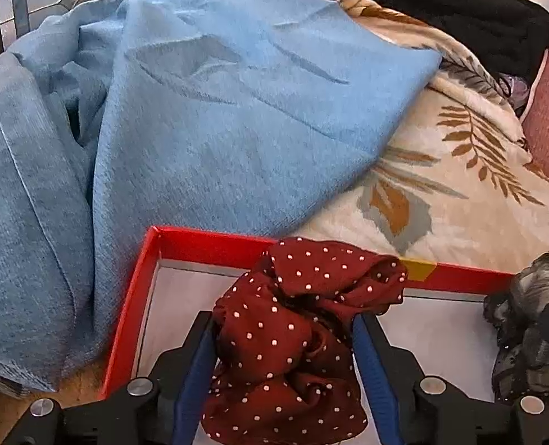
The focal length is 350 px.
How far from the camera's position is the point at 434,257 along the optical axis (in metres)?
0.206

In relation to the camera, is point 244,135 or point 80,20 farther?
point 80,20

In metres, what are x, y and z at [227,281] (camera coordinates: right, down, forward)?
(-0.022, 0.028, 0.158)

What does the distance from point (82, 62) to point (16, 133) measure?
0.165 meters

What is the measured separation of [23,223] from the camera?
4.44 inches

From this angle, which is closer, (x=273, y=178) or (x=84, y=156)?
(x=84, y=156)

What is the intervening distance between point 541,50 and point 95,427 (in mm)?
664

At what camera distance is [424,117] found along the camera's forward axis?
32.7 cm

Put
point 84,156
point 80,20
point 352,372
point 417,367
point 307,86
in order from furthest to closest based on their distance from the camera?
point 80,20, point 307,86, point 84,156, point 352,372, point 417,367

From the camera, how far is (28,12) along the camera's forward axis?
1.584 ft

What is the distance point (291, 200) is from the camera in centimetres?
20.0

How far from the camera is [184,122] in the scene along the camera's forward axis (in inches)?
8.14

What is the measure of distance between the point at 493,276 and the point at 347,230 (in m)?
0.094

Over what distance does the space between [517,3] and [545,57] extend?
12.9 centimetres

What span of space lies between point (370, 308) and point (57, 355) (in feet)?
0.381

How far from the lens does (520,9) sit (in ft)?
1.317

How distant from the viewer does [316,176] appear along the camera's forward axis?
0.714 ft

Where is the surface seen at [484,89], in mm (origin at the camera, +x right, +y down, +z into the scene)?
(291, -189, 392)

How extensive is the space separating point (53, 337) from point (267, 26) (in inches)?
14.85

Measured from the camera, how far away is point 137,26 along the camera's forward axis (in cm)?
25.5

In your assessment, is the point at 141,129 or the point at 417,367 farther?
the point at 141,129

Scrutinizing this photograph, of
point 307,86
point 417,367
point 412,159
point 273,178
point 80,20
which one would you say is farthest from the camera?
point 80,20

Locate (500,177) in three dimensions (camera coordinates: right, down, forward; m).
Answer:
(0.234, -0.048, 0.303)
